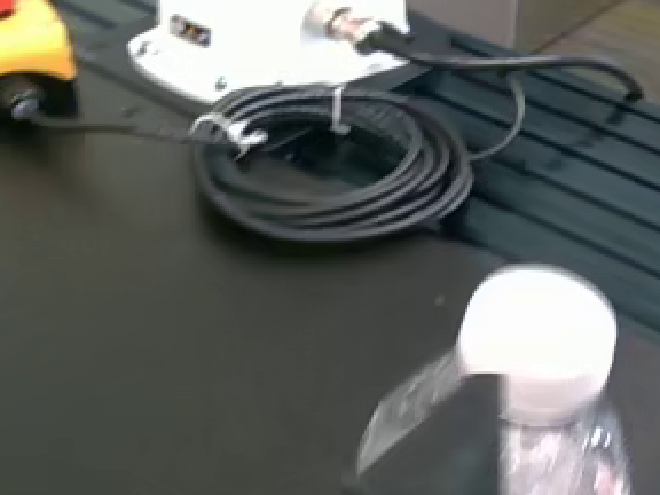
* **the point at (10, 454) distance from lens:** 39.2 centimetres
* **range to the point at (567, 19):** 279.8 centimetres
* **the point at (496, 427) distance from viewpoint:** 8.7 centimetres
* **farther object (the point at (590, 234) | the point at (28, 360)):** the point at (590, 234)
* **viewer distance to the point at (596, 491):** 16.3 centimetres
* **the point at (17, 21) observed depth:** 61.6 centimetres
